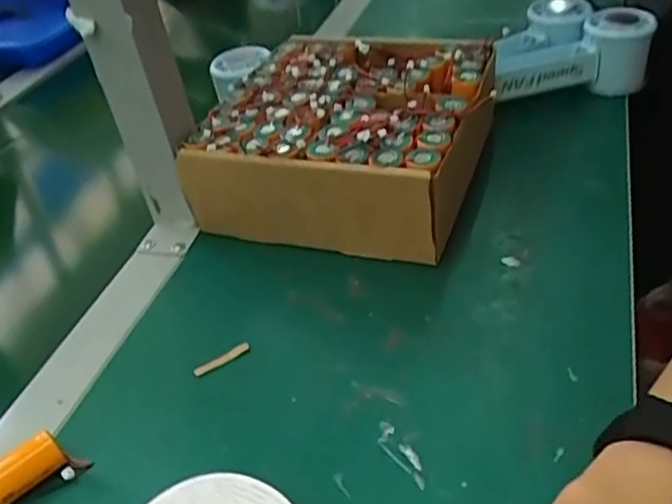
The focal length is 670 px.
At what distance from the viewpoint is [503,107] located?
56.6cm

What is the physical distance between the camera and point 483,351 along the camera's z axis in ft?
1.310

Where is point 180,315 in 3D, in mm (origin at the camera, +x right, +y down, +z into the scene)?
(-100, 40, 431)

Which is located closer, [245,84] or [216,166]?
[216,166]

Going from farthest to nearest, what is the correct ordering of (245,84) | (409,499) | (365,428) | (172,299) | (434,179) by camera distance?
(245,84) > (172,299) > (434,179) > (365,428) > (409,499)

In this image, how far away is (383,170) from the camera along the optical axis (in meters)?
0.407

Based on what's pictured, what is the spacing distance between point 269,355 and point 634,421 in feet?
0.670

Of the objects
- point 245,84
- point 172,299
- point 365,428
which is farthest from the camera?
point 245,84

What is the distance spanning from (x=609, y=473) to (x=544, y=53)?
1.279 ft

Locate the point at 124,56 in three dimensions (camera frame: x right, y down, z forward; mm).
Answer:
(-134, -123, 425)

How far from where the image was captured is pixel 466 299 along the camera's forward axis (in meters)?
0.412

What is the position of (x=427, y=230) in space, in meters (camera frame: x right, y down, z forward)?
(0.058, -0.014, 0.424)

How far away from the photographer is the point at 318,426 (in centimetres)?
35.8

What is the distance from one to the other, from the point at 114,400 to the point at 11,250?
1.611 ft

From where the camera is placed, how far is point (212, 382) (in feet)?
1.279

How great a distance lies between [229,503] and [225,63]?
1.363ft

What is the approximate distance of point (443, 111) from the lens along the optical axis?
45.7cm

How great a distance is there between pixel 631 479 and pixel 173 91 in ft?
1.228

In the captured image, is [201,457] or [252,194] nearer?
[201,457]

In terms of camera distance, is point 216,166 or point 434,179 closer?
point 434,179

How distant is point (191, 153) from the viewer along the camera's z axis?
451 mm

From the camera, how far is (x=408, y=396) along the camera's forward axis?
1.199 feet
